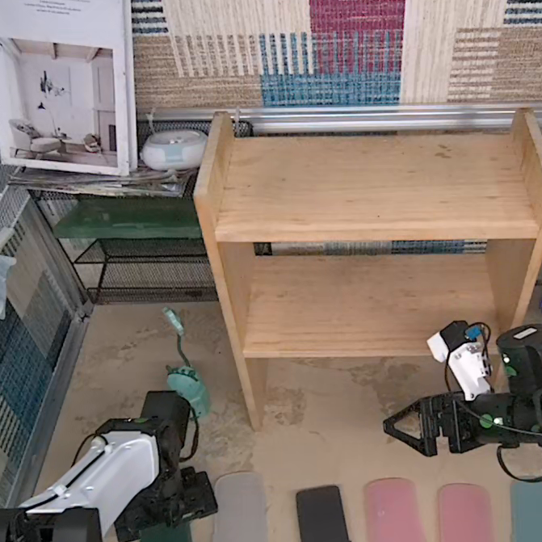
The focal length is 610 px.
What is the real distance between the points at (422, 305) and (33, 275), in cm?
72.4
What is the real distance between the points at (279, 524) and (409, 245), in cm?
58.4
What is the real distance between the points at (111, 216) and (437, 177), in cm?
55.1
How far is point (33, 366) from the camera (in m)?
1.111
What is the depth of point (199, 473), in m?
0.885
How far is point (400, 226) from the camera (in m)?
0.709
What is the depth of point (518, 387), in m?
0.630
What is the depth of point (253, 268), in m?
0.975
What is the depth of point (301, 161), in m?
0.787
